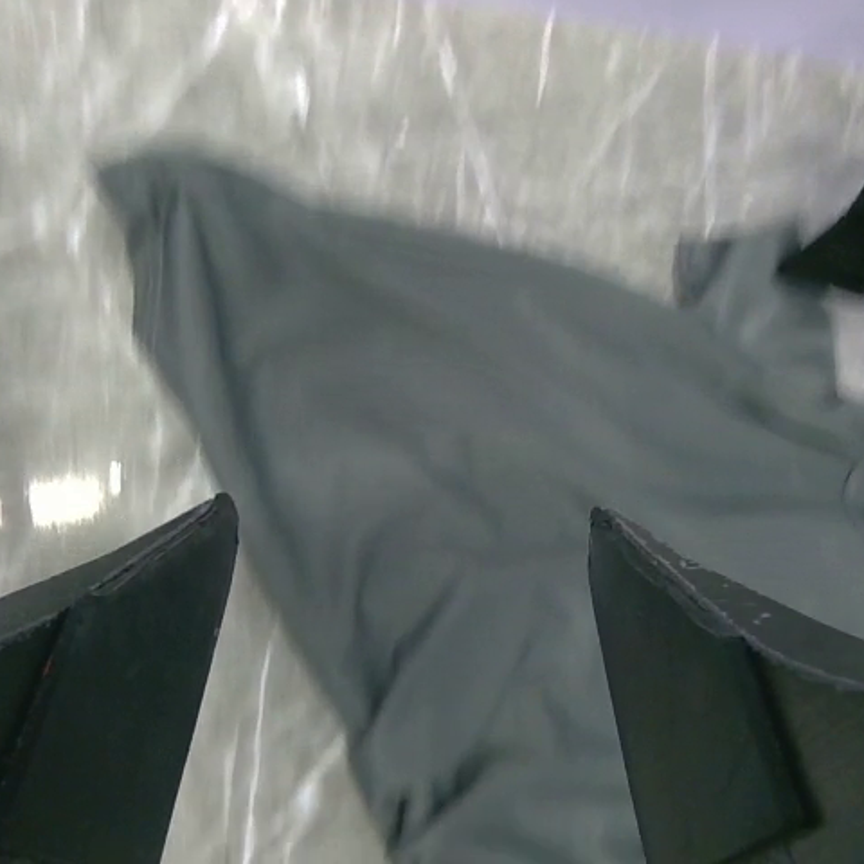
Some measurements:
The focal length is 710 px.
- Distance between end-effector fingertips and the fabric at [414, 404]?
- about 249 mm
